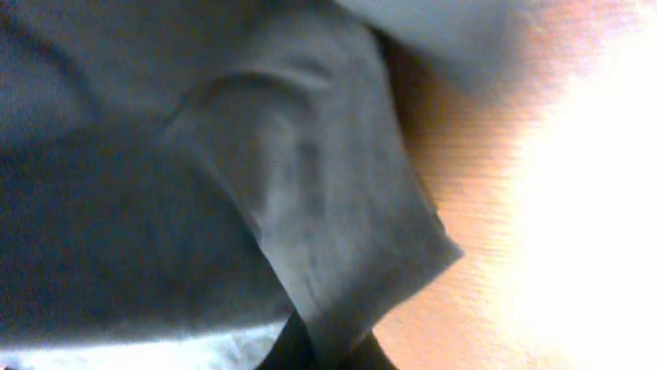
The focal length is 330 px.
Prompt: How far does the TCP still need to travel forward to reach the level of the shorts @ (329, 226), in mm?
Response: 8

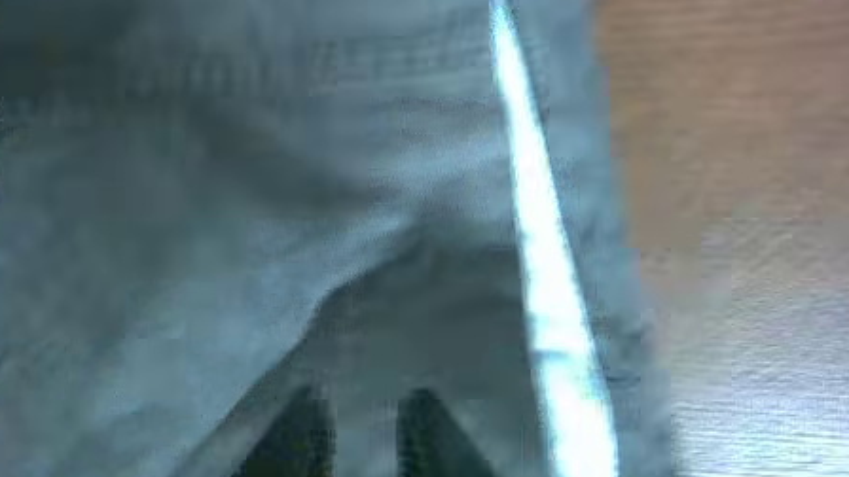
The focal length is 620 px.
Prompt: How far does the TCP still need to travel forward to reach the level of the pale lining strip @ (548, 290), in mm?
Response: 77

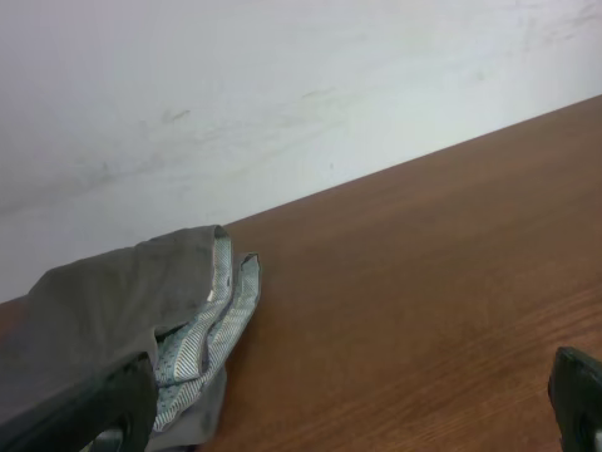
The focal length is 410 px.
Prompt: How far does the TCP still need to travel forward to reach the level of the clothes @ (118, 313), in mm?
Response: 238

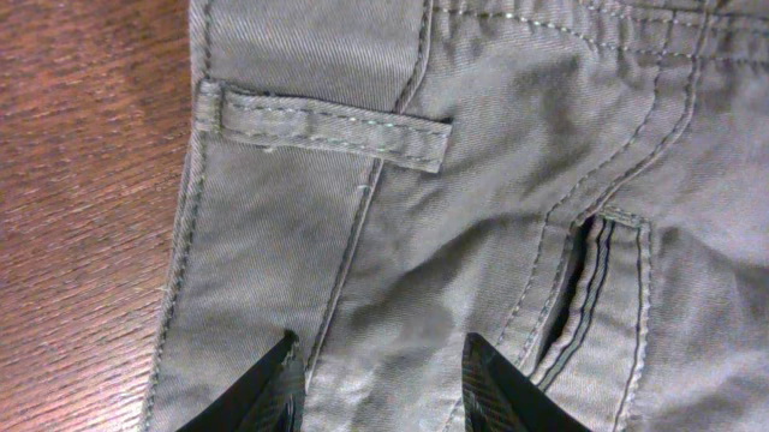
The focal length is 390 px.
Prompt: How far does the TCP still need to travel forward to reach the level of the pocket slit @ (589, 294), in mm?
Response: 25

